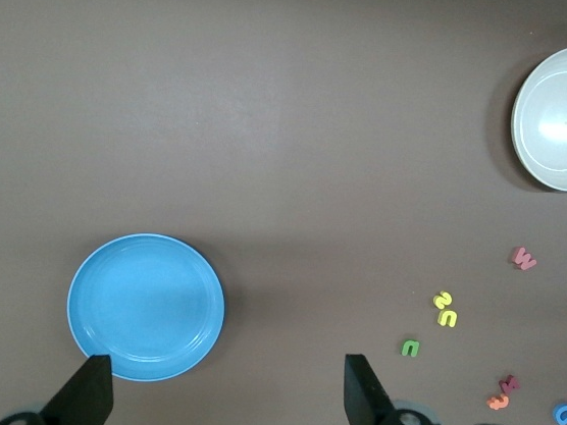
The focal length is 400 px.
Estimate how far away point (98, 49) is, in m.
0.487
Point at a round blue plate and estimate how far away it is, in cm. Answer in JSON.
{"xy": [145, 306], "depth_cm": 52.9}
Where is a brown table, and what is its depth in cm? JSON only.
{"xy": [251, 117], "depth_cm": 51.7}
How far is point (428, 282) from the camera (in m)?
0.570
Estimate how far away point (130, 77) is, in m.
0.495
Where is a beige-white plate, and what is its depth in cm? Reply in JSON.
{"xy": [549, 119], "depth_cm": 55.3}
